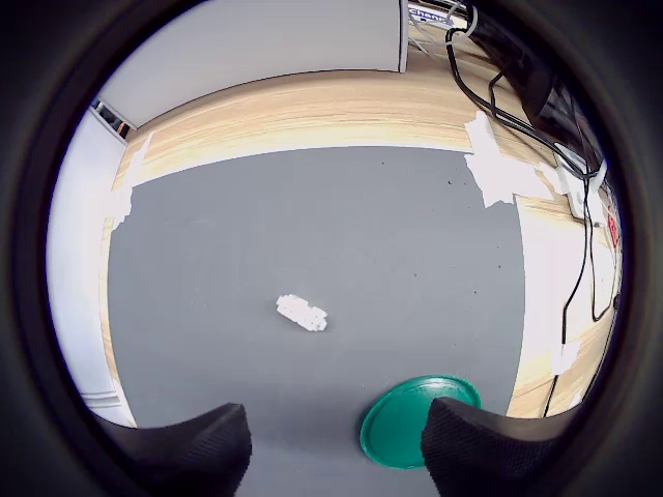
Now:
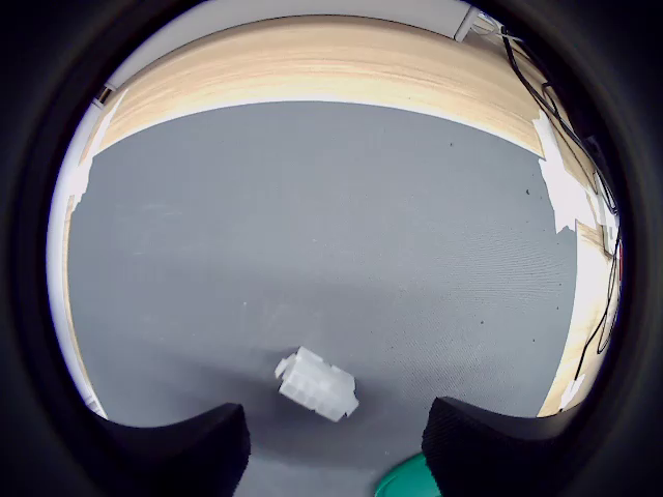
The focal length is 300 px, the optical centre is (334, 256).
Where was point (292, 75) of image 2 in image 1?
[282, 131]
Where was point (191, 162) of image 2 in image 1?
[224, 192]
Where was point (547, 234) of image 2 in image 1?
[476, 210]
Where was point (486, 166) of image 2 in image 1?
[411, 171]
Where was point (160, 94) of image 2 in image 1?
[189, 143]
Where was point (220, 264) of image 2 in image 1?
[246, 250]
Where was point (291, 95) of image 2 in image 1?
[282, 147]
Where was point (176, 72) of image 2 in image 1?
[198, 126]
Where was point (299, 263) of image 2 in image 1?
[292, 244]
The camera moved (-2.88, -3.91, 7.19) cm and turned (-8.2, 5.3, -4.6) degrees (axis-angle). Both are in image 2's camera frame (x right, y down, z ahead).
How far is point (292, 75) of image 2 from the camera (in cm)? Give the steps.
Match in image 1: (282, 131)
Lens distortion: too large to triangulate
Depth: about 11.3 cm
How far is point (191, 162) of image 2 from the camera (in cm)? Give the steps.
Match in image 1: (224, 192)
Lens distortion: too large to triangulate
Depth: about 11.1 cm
